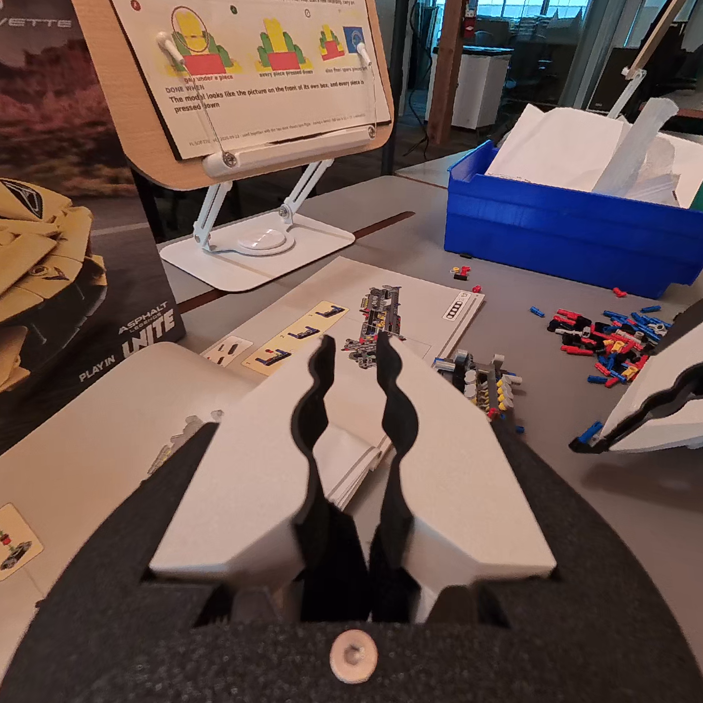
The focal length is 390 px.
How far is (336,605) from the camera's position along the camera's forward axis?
7.42 inches

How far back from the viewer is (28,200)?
244 mm

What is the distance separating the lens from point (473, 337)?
38.8 centimetres

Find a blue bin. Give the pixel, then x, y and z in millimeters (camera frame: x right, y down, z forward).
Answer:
(574,234), at (258, -133, 456)

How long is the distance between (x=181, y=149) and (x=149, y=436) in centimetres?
23.7

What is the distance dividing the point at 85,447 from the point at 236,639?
0.261 meters

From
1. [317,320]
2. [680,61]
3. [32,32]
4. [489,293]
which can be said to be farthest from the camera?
[680,61]

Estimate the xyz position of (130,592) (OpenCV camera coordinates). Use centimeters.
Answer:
(-3.4, 3.8, 5.8)

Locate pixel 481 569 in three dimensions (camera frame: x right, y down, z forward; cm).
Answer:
(2.2, 3.6, 6.0)

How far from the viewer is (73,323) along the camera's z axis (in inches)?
11.08

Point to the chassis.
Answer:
(483, 382)

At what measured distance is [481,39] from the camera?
5333mm

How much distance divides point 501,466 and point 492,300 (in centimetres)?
39.9

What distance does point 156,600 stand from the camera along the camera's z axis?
0.186 feet

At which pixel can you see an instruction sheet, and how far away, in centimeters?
(248,48), 38.0 centimeters

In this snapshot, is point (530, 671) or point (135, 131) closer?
point (530, 671)

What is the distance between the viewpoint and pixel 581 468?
26.4 centimetres

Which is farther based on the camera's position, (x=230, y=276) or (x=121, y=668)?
(x=230, y=276)

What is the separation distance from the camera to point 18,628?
0.181 m

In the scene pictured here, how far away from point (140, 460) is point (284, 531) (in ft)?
0.735

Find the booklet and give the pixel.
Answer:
(348, 424)
